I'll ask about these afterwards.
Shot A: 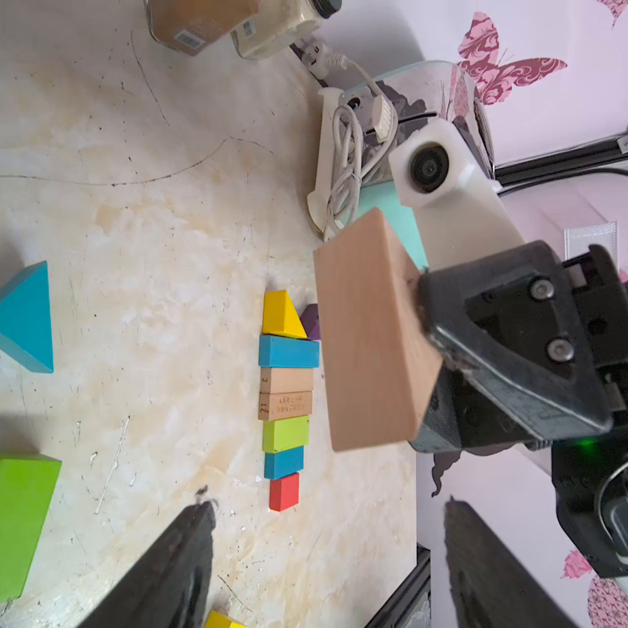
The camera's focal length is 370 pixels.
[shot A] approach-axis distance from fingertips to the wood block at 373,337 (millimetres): 16
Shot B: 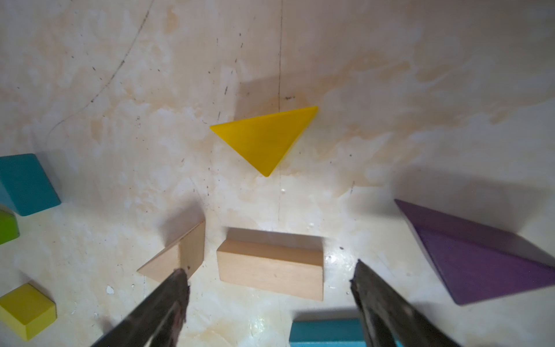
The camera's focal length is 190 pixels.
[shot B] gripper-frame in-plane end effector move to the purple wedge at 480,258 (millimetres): right 87 / up 20
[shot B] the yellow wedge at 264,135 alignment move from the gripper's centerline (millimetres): left 5 / up 58
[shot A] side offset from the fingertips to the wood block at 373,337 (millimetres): right 13
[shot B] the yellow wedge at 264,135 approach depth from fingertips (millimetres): 31
